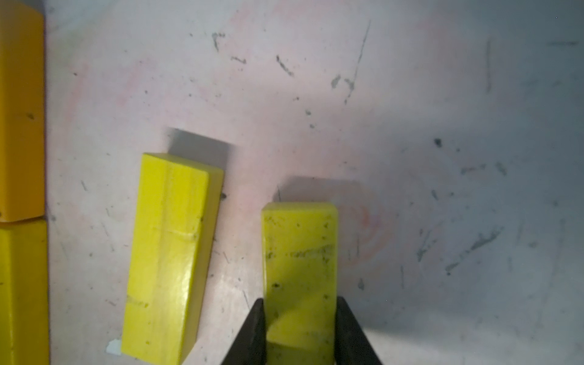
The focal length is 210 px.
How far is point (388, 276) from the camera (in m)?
0.10
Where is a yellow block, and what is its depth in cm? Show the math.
Position in the image: (299, 226)
Edge pixels: (264, 283), (336, 283)
Size in the image = 336 - 264 = 72 px
True size ≈ 2.7 cm
Distance from the camera = focal length × true size / size in the image = 210 × 2.7 / 72 = 7.9 cm
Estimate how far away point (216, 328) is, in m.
0.11
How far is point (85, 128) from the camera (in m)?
0.10
